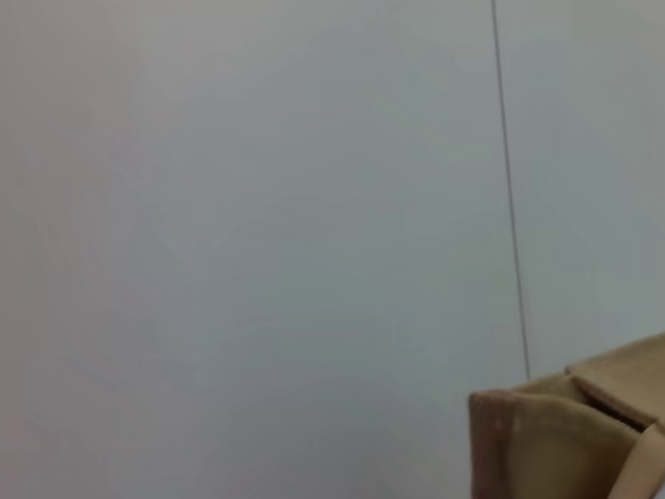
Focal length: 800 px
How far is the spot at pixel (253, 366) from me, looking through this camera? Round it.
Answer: 42 cm
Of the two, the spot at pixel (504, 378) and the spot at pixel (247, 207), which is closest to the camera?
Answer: The spot at pixel (247, 207)
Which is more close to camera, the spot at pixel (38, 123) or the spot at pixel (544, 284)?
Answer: The spot at pixel (38, 123)
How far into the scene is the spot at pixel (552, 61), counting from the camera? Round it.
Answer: 58 cm
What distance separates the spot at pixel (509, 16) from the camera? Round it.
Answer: 55 cm
